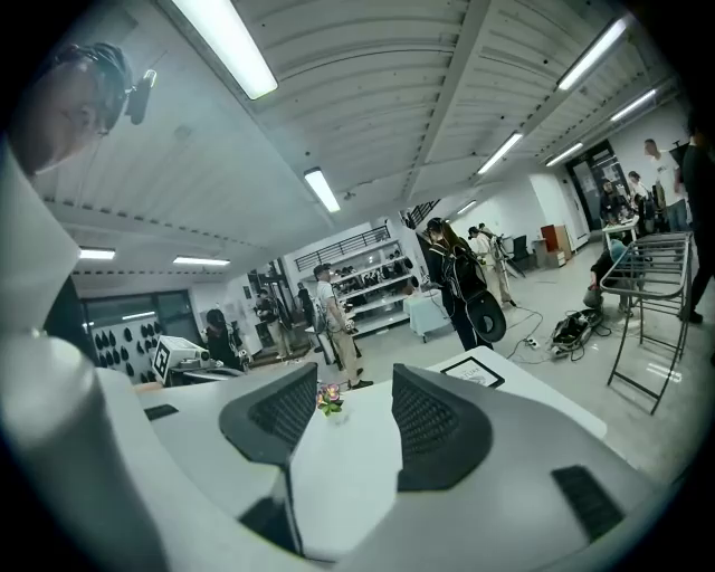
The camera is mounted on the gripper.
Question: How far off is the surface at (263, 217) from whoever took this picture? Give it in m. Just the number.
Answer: 2.801

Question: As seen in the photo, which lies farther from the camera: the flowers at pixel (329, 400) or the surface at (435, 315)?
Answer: surface at (435, 315)

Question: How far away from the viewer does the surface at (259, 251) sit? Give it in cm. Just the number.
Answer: 424.1

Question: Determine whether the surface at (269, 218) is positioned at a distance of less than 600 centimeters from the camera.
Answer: yes

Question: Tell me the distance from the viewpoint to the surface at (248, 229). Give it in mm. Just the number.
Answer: 2970

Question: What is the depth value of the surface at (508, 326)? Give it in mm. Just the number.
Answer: 1920

